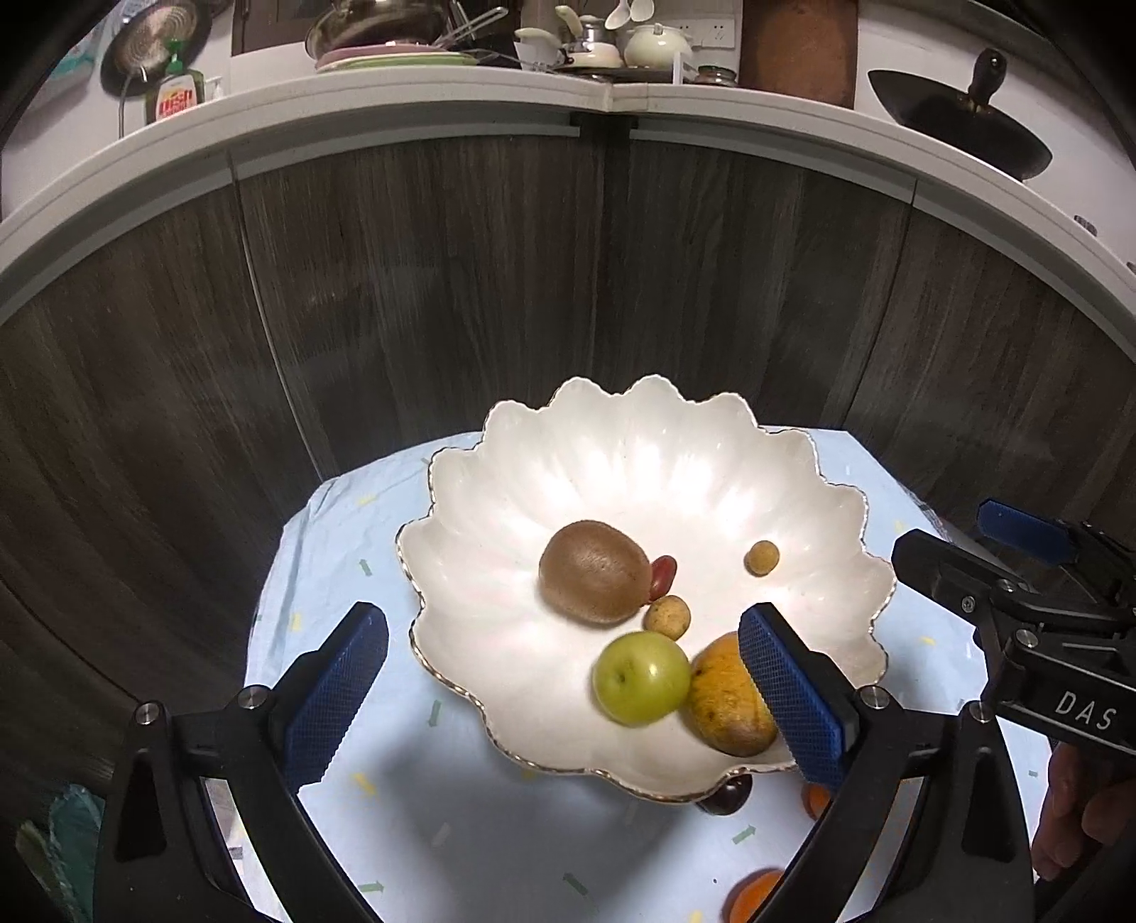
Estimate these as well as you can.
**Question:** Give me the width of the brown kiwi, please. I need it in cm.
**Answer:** 6.2 cm

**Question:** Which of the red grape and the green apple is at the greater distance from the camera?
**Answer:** the red grape

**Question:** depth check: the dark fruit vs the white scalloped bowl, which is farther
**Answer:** the white scalloped bowl

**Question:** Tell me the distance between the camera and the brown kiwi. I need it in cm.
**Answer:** 22.4 cm

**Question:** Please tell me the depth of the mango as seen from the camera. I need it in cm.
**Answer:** 17.3 cm

